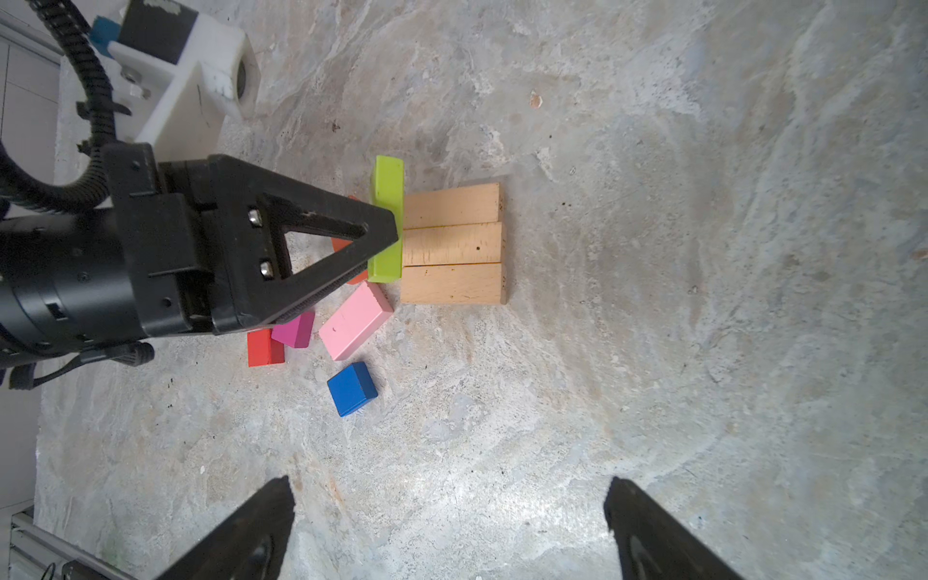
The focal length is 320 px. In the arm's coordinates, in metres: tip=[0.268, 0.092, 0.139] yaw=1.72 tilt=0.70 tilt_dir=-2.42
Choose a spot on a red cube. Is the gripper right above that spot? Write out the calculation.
Red cube: pixel (264, 349)
Spot straight below the gripper: (527, 416)
Gap right in the image ≈ -0.227 m
Gap up in the image ≈ 0.041 m
Image right, in the arm's axes = (cos(yaw), sin(yaw)) = (cos(1.72), sin(1.72)) = (-0.149, 0.989)
Image up, in the arm's axes = (-sin(yaw), cos(yaw)) = (-0.989, -0.149)
Move = gap right × image right + gap up × image up = -0.227 × (-0.149, 0.989) + 0.041 × (-0.989, -0.149) = (-0.007, -0.231) m
Target = tip + move = (0.268, 0.092) + (-0.007, -0.231) = (0.261, -0.139) m
Distance to move = √((-0.007)² + (-0.231)²) = 0.231 m
Lined up (within 0.02 m)? 0.231 ≥ 0.02, so no
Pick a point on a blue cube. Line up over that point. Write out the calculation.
Blue cube: pixel (352, 388)
Spot straight below the gripper: (527, 416)
Gap right in the image ≈ -0.129 m
Gap up in the image ≈ 0.013 m
Image right, in the arm's axes = (cos(yaw), sin(yaw)) = (cos(1.72), sin(1.72)) = (-0.149, 0.989)
Image up, in the arm's axes = (-sin(yaw), cos(yaw)) = (-0.989, -0.149)
Move = gap right × image right + gap up × image up = -0.129 × (-0.149, 0.989) + 0.013 × (-0.989, -0.149) = (0.006, -0.130) m
Target = tip + move = (0.268, 0.092) + (0.006, -0.130) = (0.274, -0.038) m
Distance to move = √(0.006² + (-0.130)²) = 0.130 m
Already lined up (within 0.02 m)? 0.130 ≥ 0.02, so no
